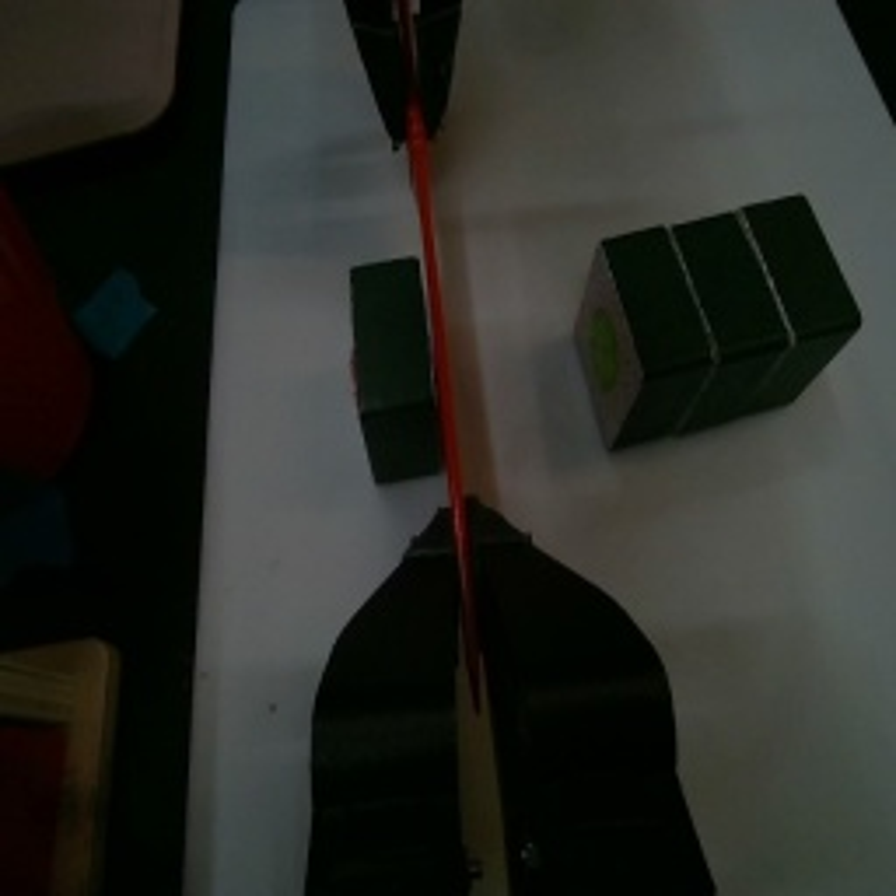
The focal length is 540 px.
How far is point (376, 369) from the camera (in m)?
0.147
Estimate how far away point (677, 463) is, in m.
0.180
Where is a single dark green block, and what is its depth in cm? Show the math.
Position in the image: (397, 365)
Edge pixels: (356, 375), (429, 366)
Span in pixels = sqrt((429 - 356)^2 + (375 - 366)^2) = 74 px
Real span ≈ 2.0 cm
Depth = focal length * real span / span in pixels = 540 * 2.0 / 74 = 14.6 cm
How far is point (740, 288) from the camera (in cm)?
15.2
